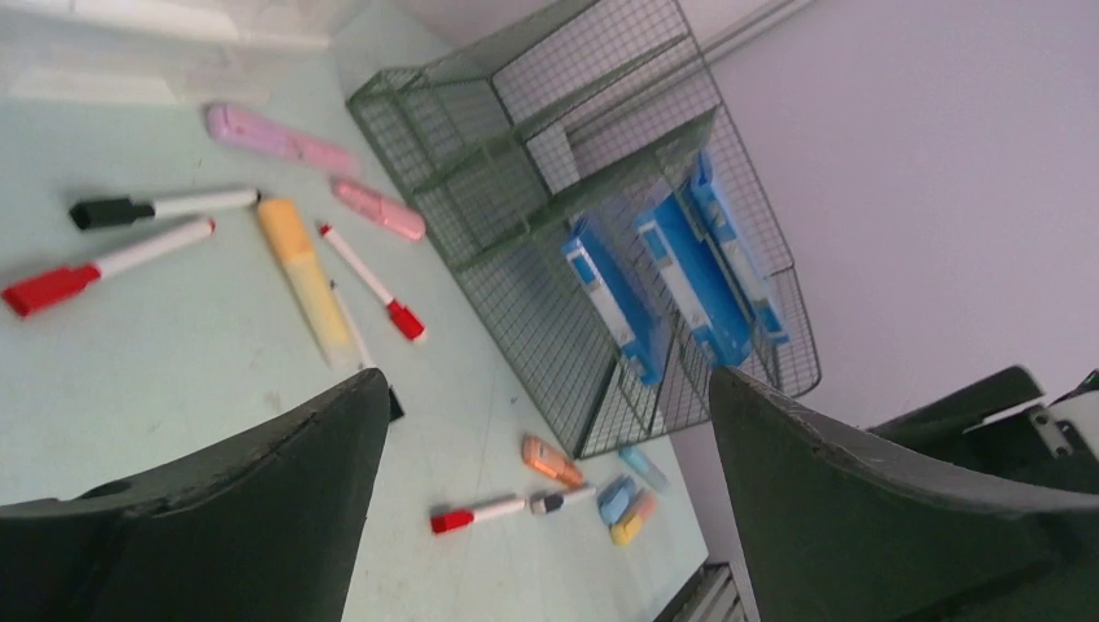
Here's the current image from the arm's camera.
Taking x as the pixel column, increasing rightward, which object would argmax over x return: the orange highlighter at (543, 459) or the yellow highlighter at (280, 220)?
The orange highlighter
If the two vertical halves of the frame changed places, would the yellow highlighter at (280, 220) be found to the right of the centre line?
Yes
